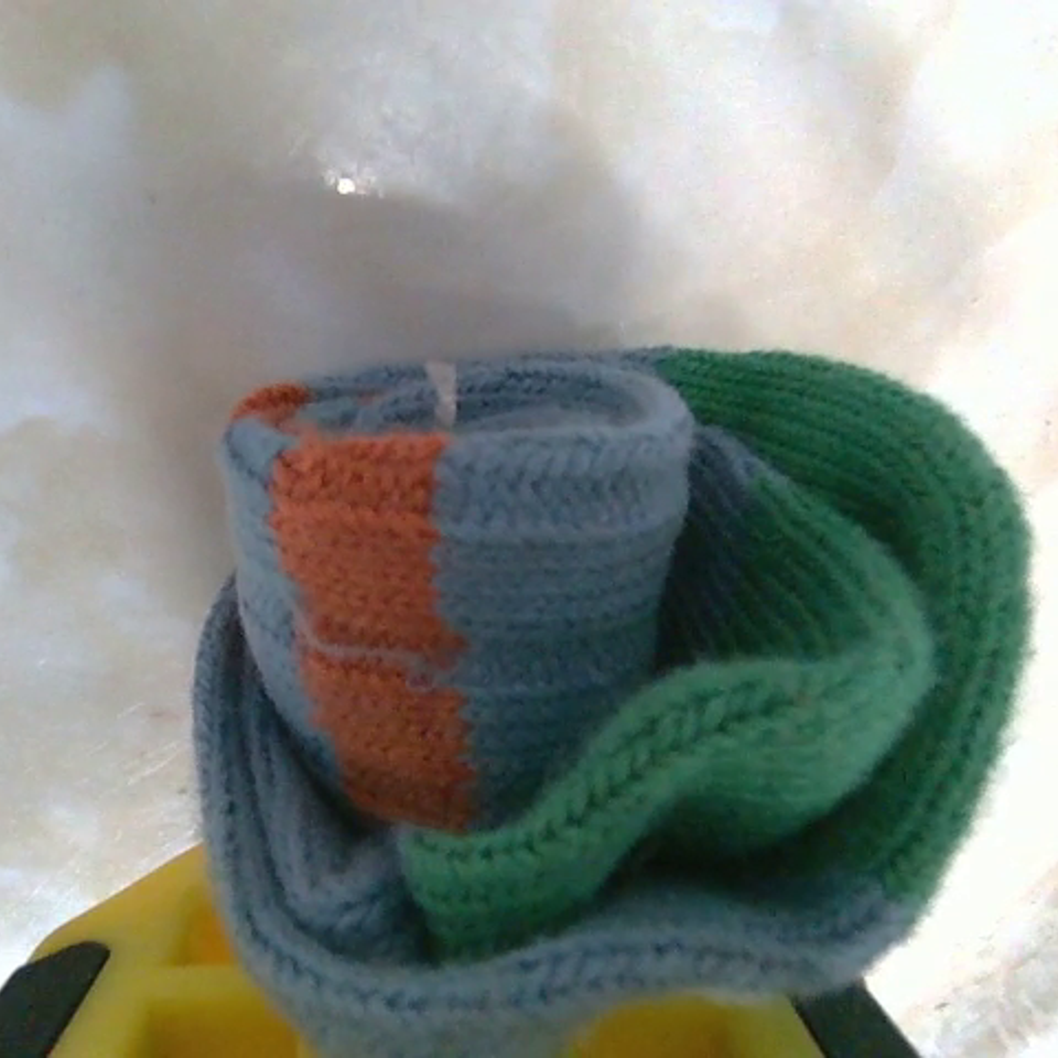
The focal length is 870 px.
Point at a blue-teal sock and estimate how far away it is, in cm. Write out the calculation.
Location: (574, 574)
Opposite edges: (198, 718), (1013, 690)
Span in pixels = √((1013 - 198)² + (718 - 690)²) = 815 px
Physical span ≈ 6.2 cm
Depth = focal length × physical span / span in pixels = 870 × 6.2 / 815 = 6.6 cm
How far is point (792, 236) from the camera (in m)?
0.087
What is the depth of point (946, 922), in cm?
22.2
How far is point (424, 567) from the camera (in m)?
0.061
